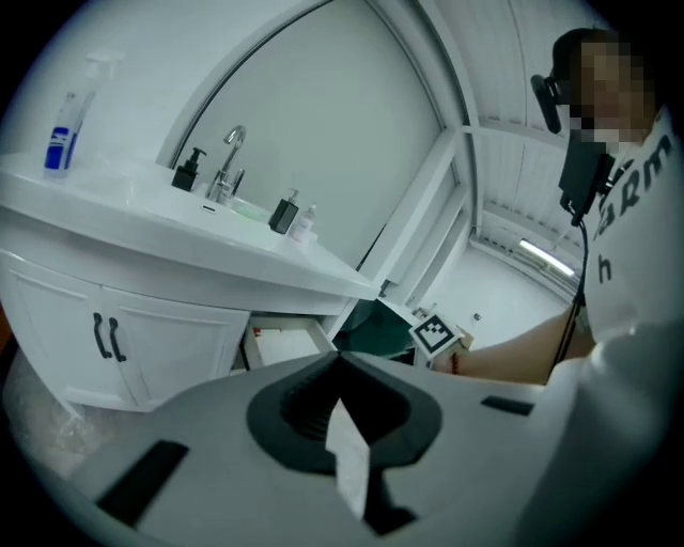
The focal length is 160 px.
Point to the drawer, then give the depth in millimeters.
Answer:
(280, 344), 449 millimeters

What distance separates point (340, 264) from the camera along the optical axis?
0.589 metres

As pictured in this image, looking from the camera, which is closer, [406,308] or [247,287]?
[247,287]

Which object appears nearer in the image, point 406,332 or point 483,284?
point 406,332

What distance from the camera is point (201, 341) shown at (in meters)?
0.266

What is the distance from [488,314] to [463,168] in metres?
3.179

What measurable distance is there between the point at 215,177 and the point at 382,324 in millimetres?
1133

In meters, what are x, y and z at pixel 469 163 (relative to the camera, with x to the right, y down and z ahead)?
(1.731, -1.493, 1.588)

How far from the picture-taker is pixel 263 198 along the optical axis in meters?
0.767

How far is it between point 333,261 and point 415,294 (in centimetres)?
268.0

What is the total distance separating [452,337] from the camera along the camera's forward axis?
0.220 m

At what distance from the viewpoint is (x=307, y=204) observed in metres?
0.942

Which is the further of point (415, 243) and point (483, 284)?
point (483, 284)

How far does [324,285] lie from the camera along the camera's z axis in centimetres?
35.7

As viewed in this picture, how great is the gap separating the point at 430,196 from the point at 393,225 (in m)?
0.498

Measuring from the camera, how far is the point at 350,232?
1.288m

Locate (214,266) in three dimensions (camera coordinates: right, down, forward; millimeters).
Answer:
(-183, -10, 196)

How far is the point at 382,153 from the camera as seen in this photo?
104.2 cm
